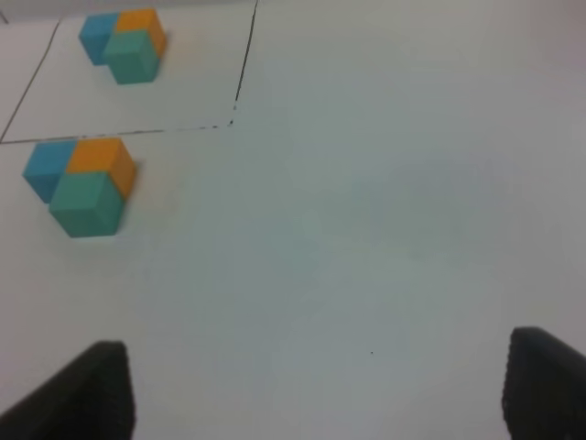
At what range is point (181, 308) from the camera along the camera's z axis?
16.61 inches

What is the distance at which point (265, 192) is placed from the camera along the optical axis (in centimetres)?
48.6

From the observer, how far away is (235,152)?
52.3cm

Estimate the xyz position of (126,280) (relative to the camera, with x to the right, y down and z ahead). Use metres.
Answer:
(-0.133, 0.048, 0.445)

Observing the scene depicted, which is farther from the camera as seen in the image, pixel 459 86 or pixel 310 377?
pixel 459 86

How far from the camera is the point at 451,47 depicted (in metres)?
0.580

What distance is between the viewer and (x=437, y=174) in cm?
47.3

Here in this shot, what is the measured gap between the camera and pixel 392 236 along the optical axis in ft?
1.438

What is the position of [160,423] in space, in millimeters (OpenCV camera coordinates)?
(-88, 133, 368)

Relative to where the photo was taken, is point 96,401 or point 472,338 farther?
point 472,338

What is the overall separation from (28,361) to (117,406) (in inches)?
13.61

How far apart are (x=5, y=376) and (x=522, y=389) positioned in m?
0.396

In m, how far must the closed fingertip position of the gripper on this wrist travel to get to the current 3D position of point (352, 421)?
0.254

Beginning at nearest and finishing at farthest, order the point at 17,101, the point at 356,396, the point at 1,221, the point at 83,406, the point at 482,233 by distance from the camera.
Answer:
the point at 83,406
the point at 356,396
the point at 482,233
the point at 1,221
the point at 17,101

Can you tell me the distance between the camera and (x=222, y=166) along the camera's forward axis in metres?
0.513

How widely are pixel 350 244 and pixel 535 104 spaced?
22.5 centimetres

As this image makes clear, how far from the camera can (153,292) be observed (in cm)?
43.4

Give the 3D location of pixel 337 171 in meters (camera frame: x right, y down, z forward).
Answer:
(0.037, -0.043, 0.491)

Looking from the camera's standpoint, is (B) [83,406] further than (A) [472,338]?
No

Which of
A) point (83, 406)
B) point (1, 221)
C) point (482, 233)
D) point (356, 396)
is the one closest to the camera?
point (83, 406)

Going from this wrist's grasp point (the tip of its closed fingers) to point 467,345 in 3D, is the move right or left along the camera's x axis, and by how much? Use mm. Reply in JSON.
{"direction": "right", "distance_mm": 113}

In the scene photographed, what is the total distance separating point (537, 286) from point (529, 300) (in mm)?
13

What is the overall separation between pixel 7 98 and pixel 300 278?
419 millimetres

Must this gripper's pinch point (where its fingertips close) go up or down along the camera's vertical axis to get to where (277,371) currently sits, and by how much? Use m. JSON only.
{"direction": "down", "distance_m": 0.073}

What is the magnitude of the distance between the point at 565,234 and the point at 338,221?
0.170m

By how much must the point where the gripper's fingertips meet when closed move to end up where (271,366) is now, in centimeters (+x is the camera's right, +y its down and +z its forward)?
(-1.9, 7.0, 26.3)

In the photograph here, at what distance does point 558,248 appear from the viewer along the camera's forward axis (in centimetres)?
41.3
